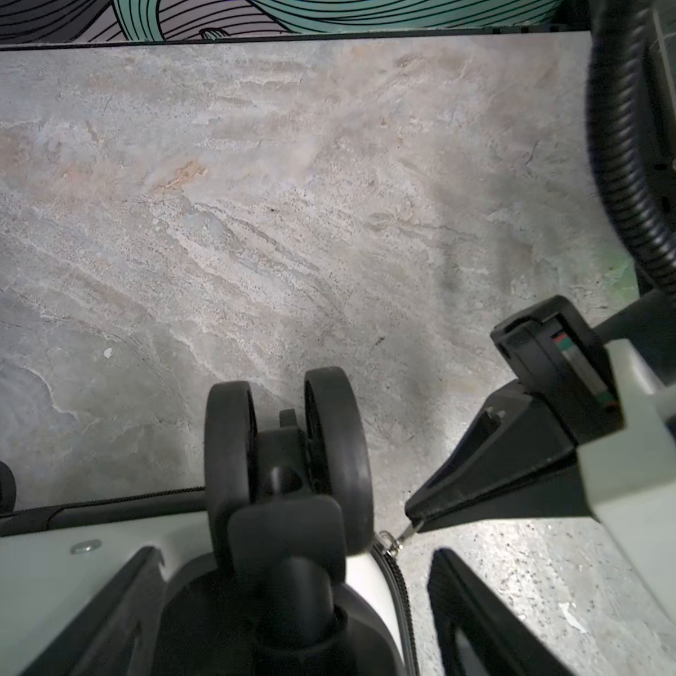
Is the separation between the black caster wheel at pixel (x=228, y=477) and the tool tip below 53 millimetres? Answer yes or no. Yes
